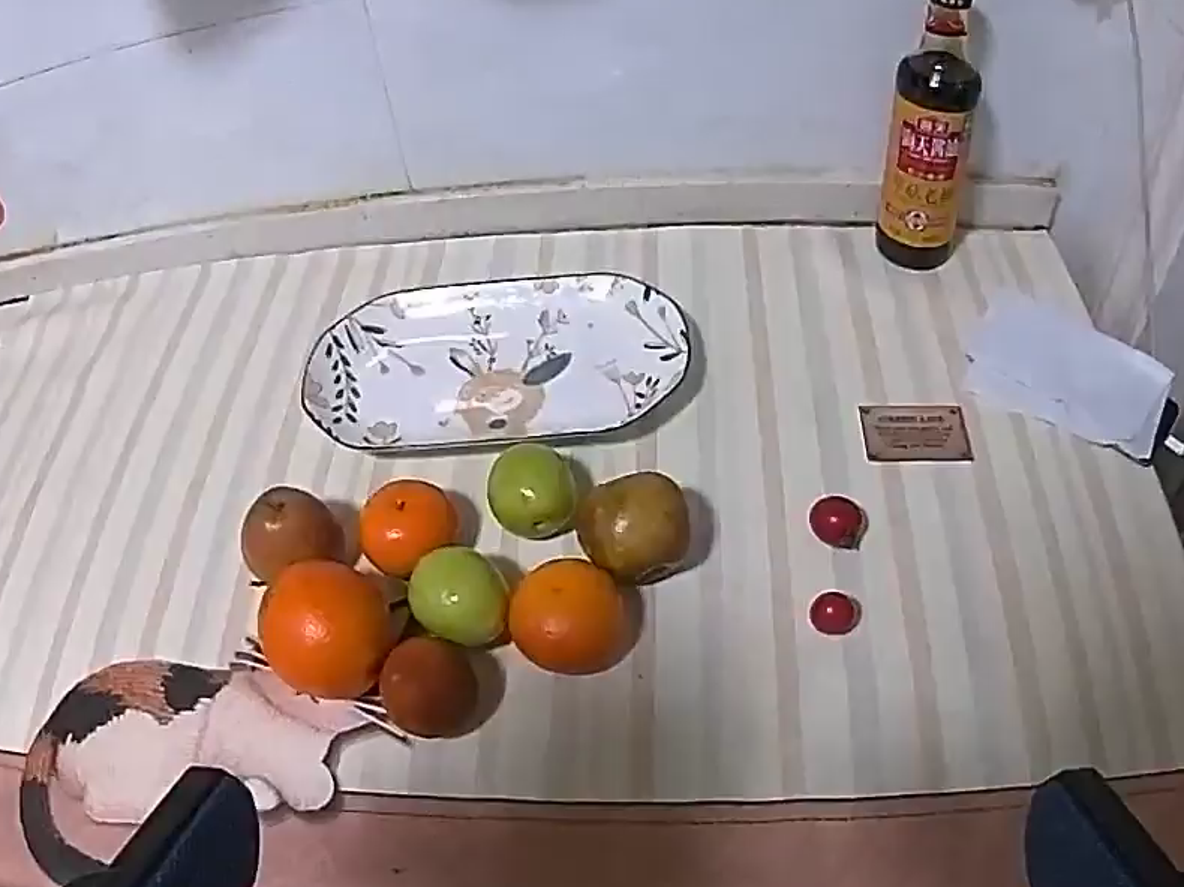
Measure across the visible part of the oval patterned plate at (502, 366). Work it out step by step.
Physical span ~ 28.0 cm
Opposite edges: (297, 383), (699, 348)
Span in pixels = sqrt((699 - 297)**2 + (383 - 348)**2) = 404 px
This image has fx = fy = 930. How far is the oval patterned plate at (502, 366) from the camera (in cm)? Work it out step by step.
Distance from the camera = focal length * physical span / span in pixels = 930 * 28.0 / 404 = 64.5 cm
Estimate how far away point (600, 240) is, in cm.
72.4
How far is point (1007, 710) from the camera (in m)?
0.481
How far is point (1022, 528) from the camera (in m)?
0.549
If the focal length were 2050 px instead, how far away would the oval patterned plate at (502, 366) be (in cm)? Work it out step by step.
Distance from the camera = focal length * physical span / span in pixels = 2050 * 28.0 / 404 = 142.1 cm
